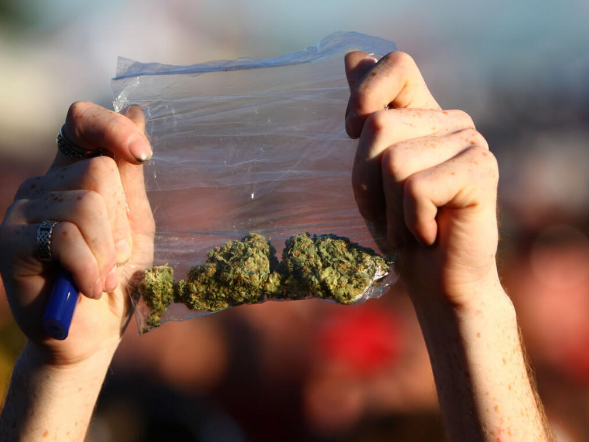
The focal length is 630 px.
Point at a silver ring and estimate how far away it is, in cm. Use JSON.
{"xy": [74, 148], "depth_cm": 31.1}
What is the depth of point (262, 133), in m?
0.333
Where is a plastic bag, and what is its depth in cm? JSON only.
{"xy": [248, 159], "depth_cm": 32.8}
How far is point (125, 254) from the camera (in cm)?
29.9
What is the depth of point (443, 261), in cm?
28.4
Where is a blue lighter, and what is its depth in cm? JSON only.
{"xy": [61, 306], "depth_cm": 26.6}
